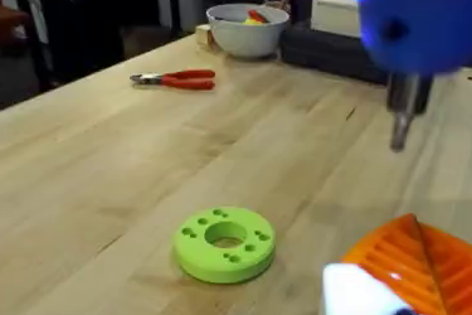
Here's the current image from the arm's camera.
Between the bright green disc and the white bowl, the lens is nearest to the bright green disc.
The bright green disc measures 9 centimeters across.
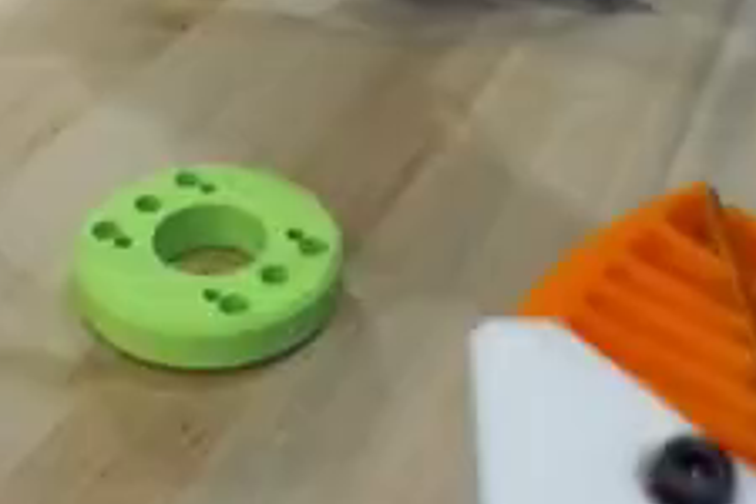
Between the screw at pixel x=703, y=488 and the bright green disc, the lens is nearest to the screw.
